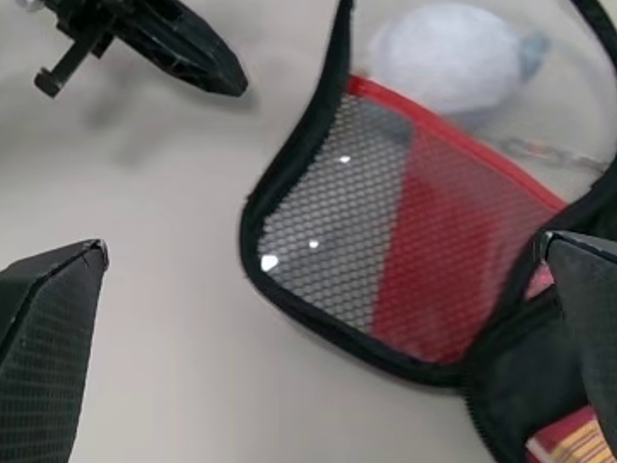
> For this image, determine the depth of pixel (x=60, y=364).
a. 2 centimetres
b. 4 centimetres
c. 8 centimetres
c. 8 centimetres
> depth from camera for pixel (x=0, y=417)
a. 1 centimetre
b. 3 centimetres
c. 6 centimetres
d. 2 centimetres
c. 6 centimetres
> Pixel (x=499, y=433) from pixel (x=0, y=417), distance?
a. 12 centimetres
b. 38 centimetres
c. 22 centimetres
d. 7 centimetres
c. 22 centimetres
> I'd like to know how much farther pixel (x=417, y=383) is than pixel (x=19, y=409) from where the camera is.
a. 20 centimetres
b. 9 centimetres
a. 20 centimetres
